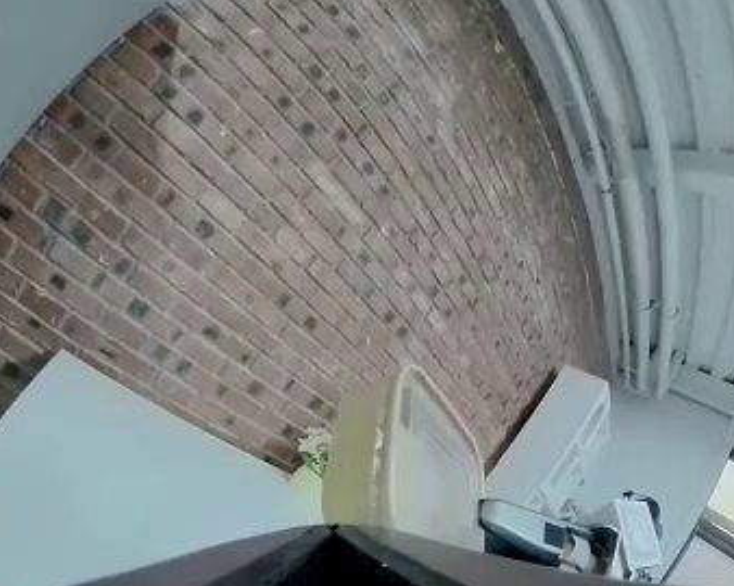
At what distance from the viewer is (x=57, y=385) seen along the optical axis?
1.345ft

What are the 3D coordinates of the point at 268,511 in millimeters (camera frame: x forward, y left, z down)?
(581, 211, 464)

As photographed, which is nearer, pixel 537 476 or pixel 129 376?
pixel 129 376

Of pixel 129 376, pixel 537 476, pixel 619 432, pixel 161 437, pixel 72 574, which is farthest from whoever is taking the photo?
pixel 619 432

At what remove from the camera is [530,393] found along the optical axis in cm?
159.2

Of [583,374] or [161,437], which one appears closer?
[161,437]

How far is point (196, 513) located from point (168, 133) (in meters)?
0.742

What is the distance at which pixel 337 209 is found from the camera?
85.0 centimetres

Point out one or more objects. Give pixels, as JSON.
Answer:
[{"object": "container", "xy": [411, 459]}]

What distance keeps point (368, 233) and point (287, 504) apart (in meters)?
0.741

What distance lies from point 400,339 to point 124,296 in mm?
773

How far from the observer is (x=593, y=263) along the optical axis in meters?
1.762

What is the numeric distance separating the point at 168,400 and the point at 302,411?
37.2cm

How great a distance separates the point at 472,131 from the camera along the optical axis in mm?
1066

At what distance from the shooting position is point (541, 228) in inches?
54.02

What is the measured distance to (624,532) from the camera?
193 millimetres

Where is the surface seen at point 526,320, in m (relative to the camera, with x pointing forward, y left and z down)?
(1.424, -0.722, 0.103)

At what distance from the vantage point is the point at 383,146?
0.894 meters
